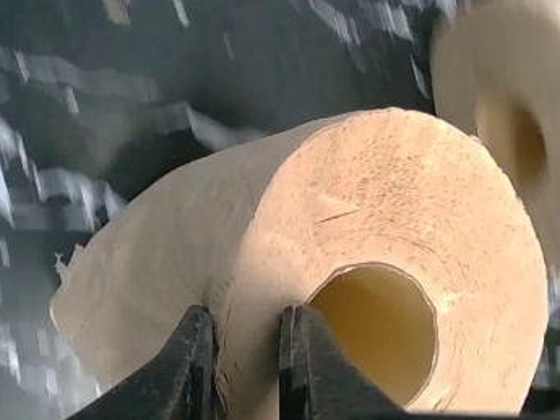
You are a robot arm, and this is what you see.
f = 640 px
The distance between the lens and the point at (x=94, y=65) is 239 mm.
Looking through the camera, the point at (x=539, y=237) is about 253 mm away.
Between the point at (x=406, y=4) and the point at (x=91, y=13), the object deeper in the scene is the point at (x=406, y=4).
The segment joining the point at (x=219, y=302) and the point at (x=539, y=237) has a length of 166 mm.
The distance between the camera and the point at (x=219, y=302) comes out to 135 mm.
The camera depth at the point at (x=466, y=312) is 164 mm.
The point at (x=513, y=258) lies at roughly 169 mm from the camera.
The point at (x=406, y=4) and the point at (x=94, y=65) are 135 mm apart.
